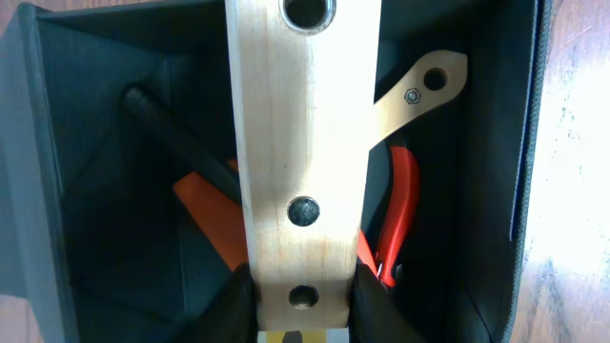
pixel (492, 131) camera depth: 0.119 m
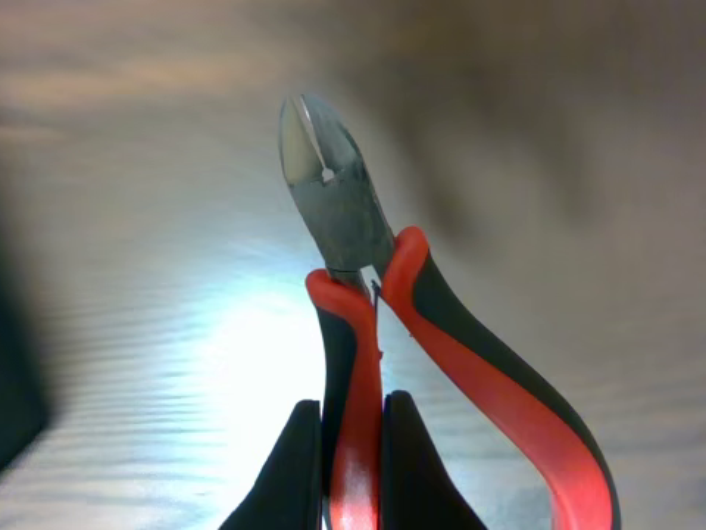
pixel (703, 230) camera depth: 0.182 m
